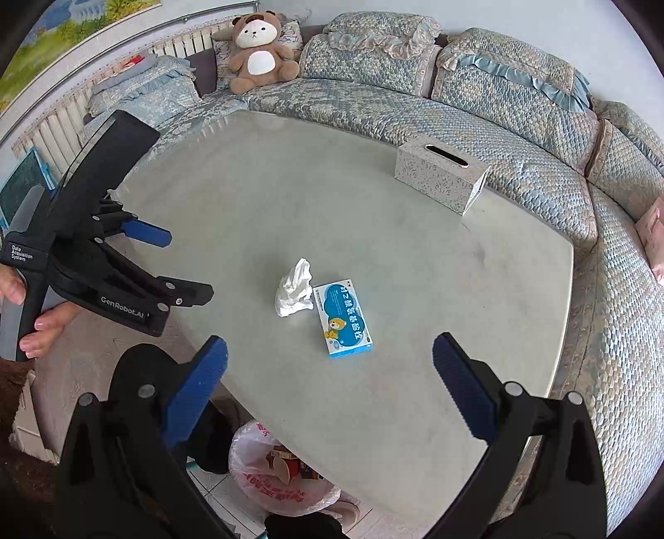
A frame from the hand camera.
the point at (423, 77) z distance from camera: 1.028 m
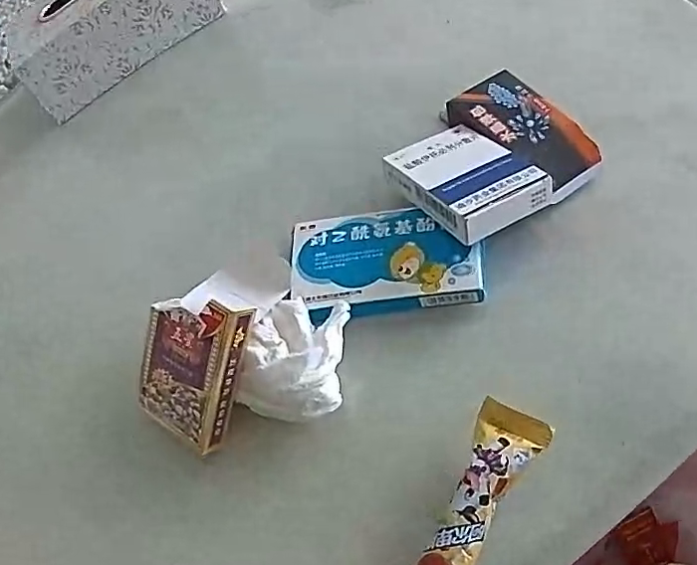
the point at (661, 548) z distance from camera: 0.629 m
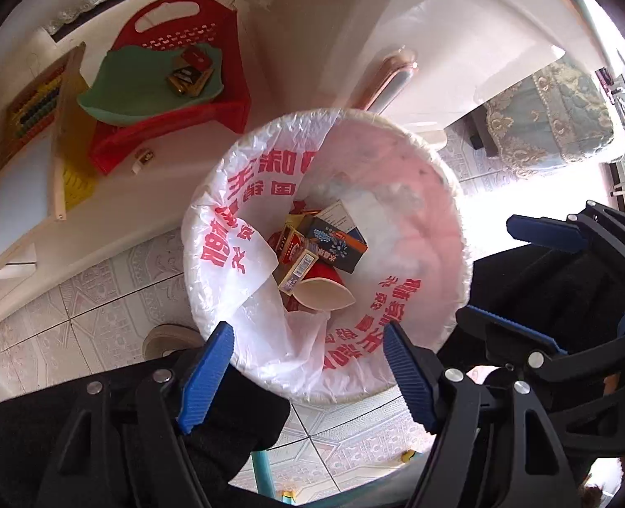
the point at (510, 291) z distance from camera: 0.222 m
